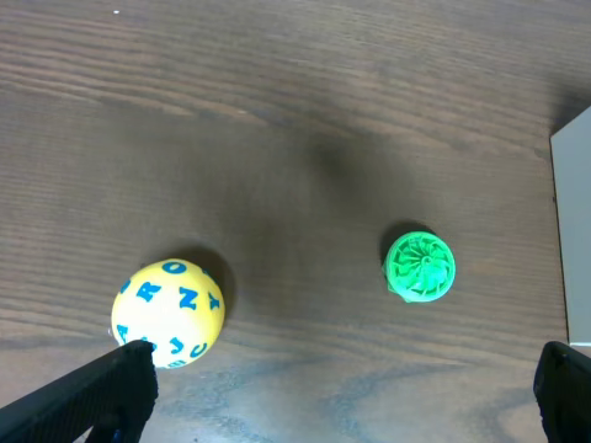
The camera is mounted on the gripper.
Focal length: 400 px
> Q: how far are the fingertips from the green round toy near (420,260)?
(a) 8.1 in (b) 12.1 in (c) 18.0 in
(a)
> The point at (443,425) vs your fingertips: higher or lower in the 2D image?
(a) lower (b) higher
(a)
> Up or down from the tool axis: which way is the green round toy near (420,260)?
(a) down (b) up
(a)
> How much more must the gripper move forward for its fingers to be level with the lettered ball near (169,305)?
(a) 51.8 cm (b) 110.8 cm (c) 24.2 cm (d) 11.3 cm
(d)
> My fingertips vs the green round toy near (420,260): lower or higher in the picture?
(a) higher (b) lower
(b)
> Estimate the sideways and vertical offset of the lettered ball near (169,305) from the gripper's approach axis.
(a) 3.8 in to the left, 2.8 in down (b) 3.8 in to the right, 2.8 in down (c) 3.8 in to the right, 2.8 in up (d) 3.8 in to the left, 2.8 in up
(a)
